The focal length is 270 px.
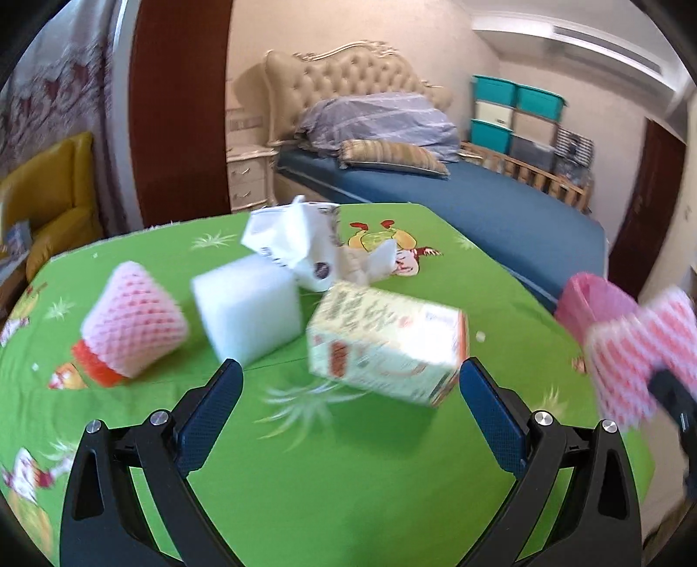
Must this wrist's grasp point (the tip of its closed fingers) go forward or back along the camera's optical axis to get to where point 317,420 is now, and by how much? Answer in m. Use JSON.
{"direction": "forward", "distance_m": 0.033}

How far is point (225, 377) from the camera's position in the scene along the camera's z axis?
0.308 feet

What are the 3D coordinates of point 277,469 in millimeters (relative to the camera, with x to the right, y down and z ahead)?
(-44, 110, 132)

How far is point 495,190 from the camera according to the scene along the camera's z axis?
1.285 meters

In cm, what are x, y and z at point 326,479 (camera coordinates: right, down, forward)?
(-1.5, 11.4, 13.1)

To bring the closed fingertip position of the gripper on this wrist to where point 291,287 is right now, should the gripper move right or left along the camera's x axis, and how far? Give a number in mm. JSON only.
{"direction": "left", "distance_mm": 42}

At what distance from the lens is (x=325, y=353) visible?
172 mm

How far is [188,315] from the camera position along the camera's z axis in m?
0.224

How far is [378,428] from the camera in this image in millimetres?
162

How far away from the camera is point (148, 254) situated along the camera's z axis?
0.306 m

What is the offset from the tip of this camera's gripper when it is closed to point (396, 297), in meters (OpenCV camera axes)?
(0.032, -0.028, 0.057)

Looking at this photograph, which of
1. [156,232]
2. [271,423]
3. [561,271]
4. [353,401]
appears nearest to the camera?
[271,423]

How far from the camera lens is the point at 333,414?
16.8 centimetres

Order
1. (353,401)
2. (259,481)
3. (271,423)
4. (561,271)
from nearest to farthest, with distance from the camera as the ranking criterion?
(259,481) → (271,423) → (353,401) → (561,271)

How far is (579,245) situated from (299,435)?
1295mm

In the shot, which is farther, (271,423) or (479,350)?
(479,350)

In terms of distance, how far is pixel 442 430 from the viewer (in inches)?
6.30

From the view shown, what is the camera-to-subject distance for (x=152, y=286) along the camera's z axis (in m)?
0.152

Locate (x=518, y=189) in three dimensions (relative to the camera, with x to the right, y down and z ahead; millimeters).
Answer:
(1129, -665, 1474)

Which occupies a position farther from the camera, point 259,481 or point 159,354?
point 159,354

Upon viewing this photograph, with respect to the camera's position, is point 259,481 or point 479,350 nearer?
point 259,481

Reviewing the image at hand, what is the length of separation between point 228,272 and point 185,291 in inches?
4.59

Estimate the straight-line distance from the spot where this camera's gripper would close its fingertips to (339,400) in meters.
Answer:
0.064

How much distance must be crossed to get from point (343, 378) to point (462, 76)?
12.073ft

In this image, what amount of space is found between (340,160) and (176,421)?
4.598ft

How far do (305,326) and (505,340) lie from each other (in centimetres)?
19.2

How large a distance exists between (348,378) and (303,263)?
8.7cm
